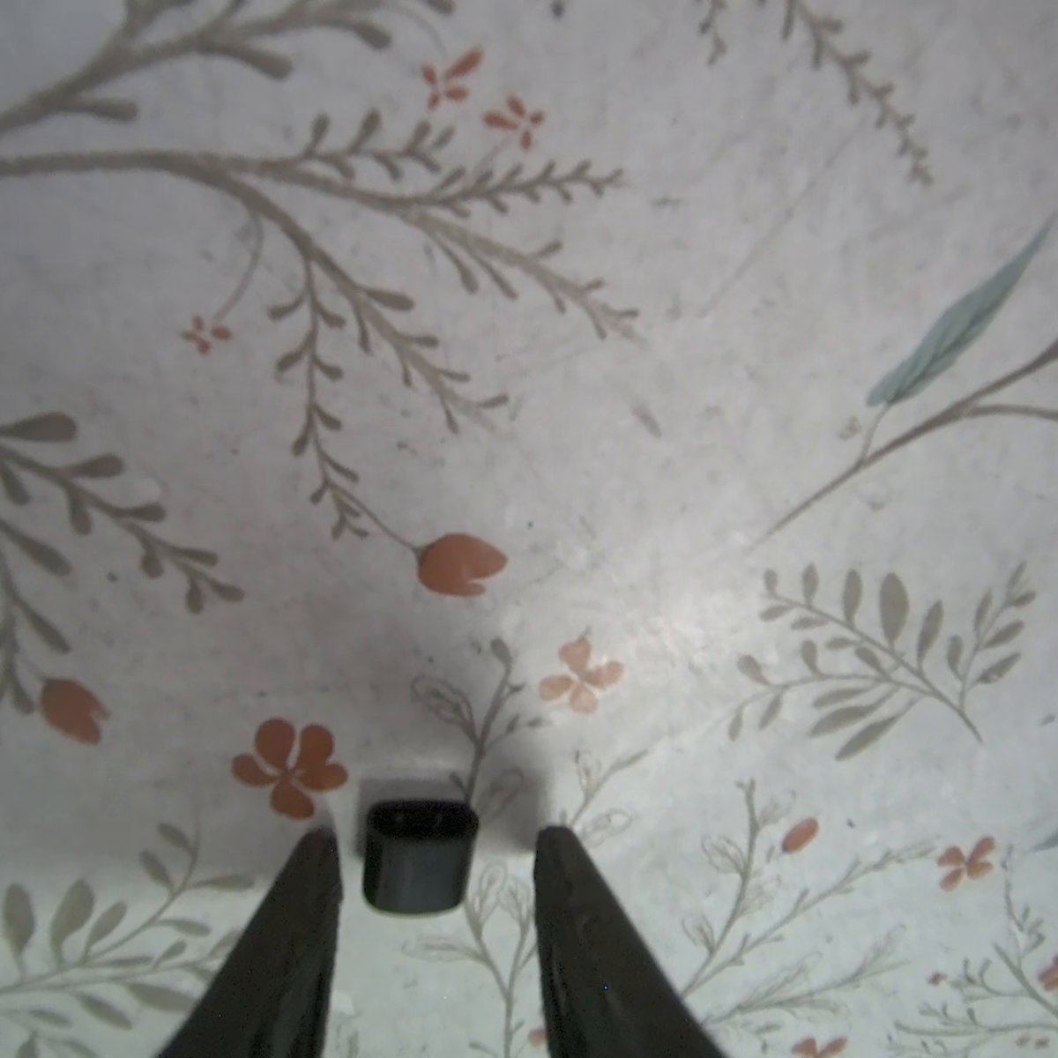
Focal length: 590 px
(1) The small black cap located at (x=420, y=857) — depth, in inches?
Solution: 3.5in
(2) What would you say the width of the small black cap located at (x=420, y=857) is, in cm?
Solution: 1.7cm
